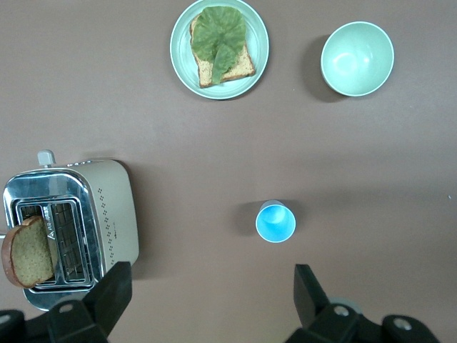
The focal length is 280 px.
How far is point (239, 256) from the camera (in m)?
0.64
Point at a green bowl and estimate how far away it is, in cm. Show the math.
Position in the image: (358, 53)
Opposite edges: (357, 21), (357, 96)
Size in the image = 96 - 21 = 75 px
Physical size ≈ 13.6 cm
Depth = focal length * physical size / size in the image = 280 * 13.6 / 75 = 50.8 cm
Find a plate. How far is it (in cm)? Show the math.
Position in the image: (183, 61)
Opposite edges: (170, 50), (268, 50)
Size in the image = 268 - 170 = 98 px
Physical size ≈ 20.0 cm
Depth = focal length * physical size / size in the image = 280 * 20.0 / 98 = 57.1 cm
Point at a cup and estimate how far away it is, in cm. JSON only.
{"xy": [275, 221], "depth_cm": 61.3}
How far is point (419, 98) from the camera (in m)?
0.57
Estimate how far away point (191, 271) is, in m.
0.65
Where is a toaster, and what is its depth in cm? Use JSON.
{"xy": [83, 199], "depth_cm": 44.7}
